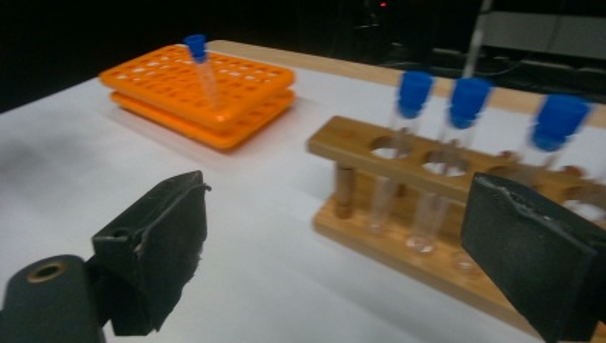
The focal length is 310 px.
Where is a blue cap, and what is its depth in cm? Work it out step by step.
Pixel: (565, 110)
Edges: (545, 149), (571, 96)
Span in pixels = sqrt((571 - 545)^2 + (149 - 96)^2) = 59 px
True span: about 2.2 cm
Depth = focal length * true span / span in pixels = 310 * 2.2 / 59 = 11.6 cm
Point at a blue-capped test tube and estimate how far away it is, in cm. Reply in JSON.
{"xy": [195, 40], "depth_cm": 26.0}
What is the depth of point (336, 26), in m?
1.481
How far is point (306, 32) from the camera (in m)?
1.540
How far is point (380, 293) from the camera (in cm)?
19.7
